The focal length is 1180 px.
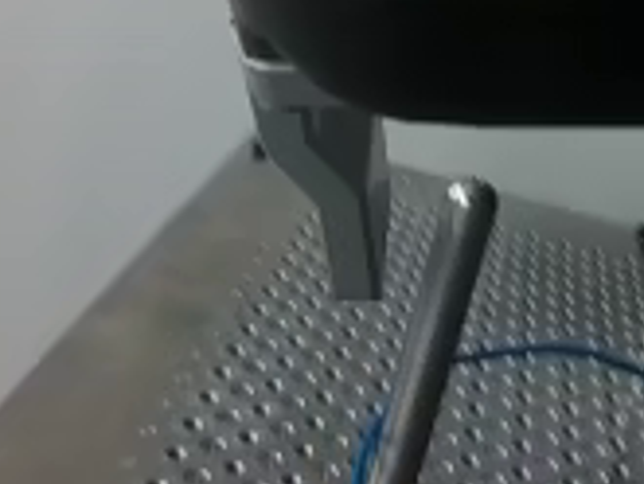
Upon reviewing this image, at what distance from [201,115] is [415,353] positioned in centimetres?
101.0

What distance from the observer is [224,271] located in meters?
0.556

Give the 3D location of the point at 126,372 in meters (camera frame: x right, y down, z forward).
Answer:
(-0.071, 0.048, 0.458)

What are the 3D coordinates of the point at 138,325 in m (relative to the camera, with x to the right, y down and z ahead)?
(-0.072, 0.033, 0.493)

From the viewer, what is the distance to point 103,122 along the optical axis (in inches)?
50.03

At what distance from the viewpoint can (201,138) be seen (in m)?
1.258

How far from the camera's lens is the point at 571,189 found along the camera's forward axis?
3.949 ft

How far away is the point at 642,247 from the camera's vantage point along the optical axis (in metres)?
0.696

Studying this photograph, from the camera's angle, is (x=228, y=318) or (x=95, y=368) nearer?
(x=95, y=368)

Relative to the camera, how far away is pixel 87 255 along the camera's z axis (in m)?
1.337

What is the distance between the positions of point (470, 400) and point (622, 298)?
17.1cm

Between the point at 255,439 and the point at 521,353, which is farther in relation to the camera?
the point at 521,353

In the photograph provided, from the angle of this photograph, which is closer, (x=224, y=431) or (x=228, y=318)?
(x=224, y=431)

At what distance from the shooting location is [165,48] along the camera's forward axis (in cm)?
122.5

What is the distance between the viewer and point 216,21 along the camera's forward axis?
3.950ft

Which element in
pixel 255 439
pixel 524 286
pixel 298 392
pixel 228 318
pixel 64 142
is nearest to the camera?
pixel 255 439

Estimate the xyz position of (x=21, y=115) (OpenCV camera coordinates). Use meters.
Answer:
(-0.305, -0.131, 1.283)

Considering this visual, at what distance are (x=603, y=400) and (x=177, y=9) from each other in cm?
80.4

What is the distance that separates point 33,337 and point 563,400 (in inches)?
38.68

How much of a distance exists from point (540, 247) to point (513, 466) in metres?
0.240

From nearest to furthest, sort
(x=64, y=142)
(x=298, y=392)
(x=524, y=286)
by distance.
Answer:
1. (x=298, y=392)
2. (x=524, y=286)
3. (x=64, y=142)

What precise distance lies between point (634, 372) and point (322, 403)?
0.159 meters

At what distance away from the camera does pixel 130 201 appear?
1.302 metres
